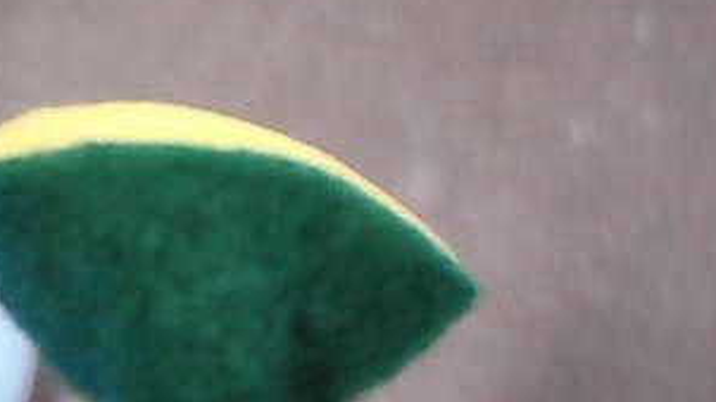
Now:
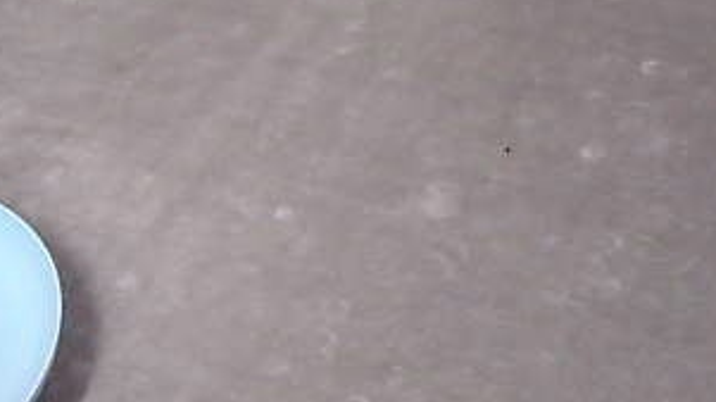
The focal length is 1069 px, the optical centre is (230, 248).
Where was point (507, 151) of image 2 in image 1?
[495, 124]
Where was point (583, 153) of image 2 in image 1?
[574, 130]
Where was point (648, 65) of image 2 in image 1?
[643, 25]
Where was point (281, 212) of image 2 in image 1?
hidden
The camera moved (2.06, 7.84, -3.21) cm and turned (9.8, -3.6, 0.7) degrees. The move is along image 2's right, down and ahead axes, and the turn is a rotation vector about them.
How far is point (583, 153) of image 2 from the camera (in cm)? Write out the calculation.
In image 1: (574, 130)
Lens distortion: small
Corrected for the turn = (574, 130) rotated by (-9.8, 3.6, -0.7) degrees = (648, 308)
Disparity in y = 308 - 153 = 155 px
Pixels from centre = 308 - 248 = 60 px
Depth = (focal length · move down - pixels from centre · move ahead) / disparity = (1069 · 7.84 - 60 · (-3.21)) / 155 = (8380.96 - (-192.6)) / 155 = 8573.56 / 155 = 55.3 cm
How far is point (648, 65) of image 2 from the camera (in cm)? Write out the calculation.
In image 1: (643, 25)
Lens distortion: small
Corrected for the turn = (643, 25) rotated by (-9.8, 3.6, -0.7) degrees = (711, 202)
Disparity in y = 202 - 65 = 137 px
Pixels from centre = 202 - 248 = -46 px
Depth = (focal length · move down - pixels from centre · move ahead) / disparity = (1069 · 7.84 - (-46) · (-3.21)) / 137 = (8380.96 - 147.66) / 137 = 8233.3 / 137 = 60.1 cm
